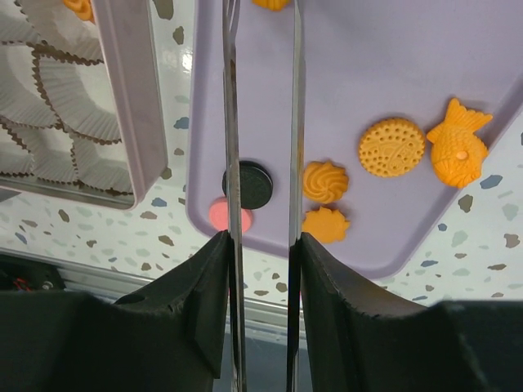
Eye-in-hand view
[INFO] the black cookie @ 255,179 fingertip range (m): 0.134
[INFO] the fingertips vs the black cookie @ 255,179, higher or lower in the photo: lower
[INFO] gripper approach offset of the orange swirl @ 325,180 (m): 0.102
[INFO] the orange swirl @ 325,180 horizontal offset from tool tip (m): right by 0.049
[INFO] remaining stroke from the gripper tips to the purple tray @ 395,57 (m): 0.126
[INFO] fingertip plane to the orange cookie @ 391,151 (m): 0.100
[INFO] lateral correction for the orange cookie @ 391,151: right
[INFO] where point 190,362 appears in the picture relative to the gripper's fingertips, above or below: below
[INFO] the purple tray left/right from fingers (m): right by 0.085
